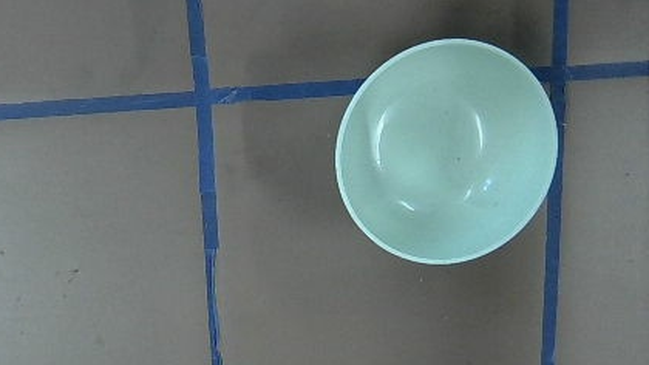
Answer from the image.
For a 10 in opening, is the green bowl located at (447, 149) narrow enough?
Yes
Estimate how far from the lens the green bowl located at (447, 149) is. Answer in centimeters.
48.3
